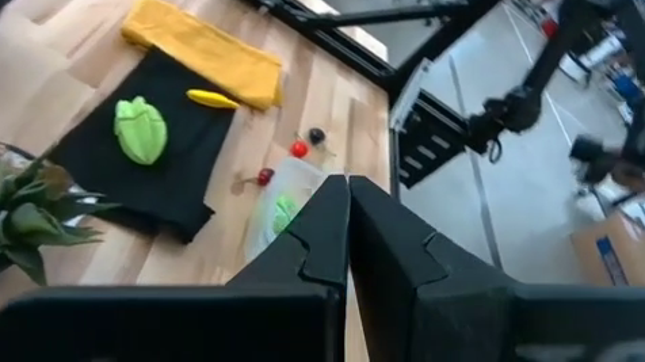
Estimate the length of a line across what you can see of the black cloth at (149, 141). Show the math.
Physical span ≈ 15.8 cm
Opposite edges: (107, 99), (203, 195)
Apparent span = √((203 − 107)² + (195 − 99)²) = 136 px
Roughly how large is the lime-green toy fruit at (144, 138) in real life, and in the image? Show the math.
Physical span ≈ 7.0 cm
Opposite edges: (130, 102), (153, 161)
Apparent span = √((153 − 130)² + (161 − 102)²) = 63 px
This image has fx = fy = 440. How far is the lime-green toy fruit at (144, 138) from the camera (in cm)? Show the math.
Distance = focal length × physical span ÷ apparent span = 440 × 7.0 ÷ 63 = 48.9 cm
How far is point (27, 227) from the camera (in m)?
0.28
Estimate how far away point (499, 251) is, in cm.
244.0
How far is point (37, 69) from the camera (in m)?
0.48
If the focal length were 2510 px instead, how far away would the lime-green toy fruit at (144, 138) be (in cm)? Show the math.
Distance = focal length × physical span ÷ apparent span = 2510 × 7.0 ÷ 63 = 278.9 cm
